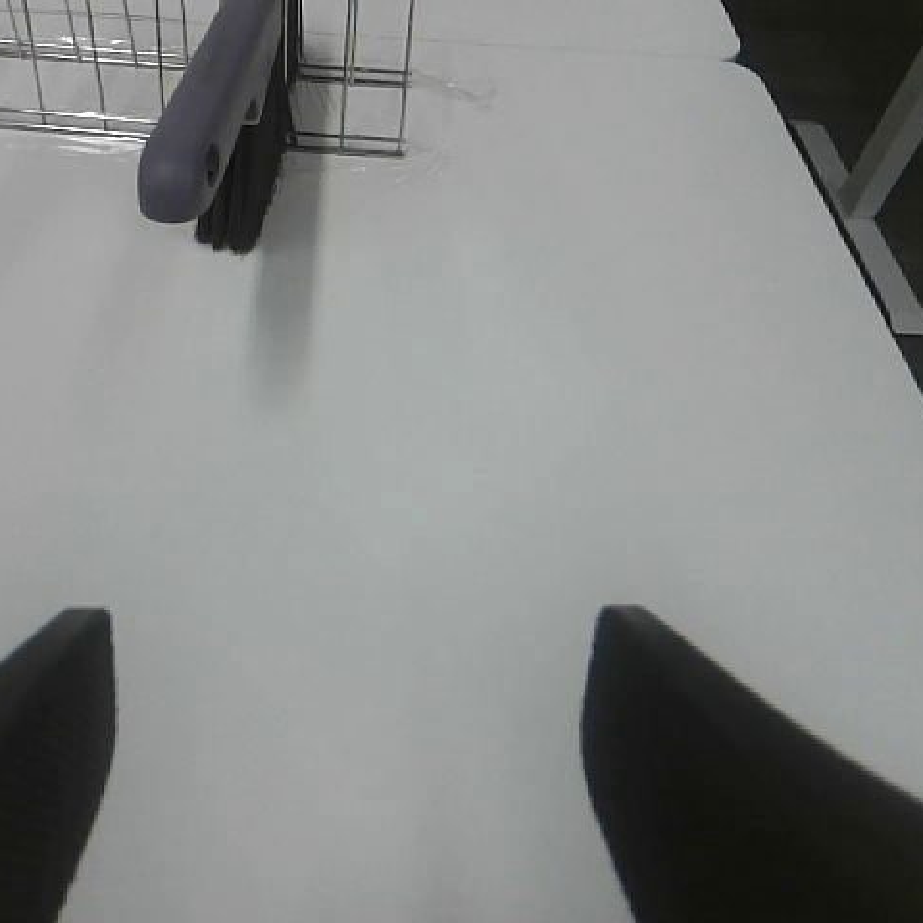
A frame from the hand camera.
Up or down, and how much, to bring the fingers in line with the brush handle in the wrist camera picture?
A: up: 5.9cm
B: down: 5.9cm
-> A
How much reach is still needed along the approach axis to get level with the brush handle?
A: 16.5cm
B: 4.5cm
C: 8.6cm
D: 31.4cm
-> D
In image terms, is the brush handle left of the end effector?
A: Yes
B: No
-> A
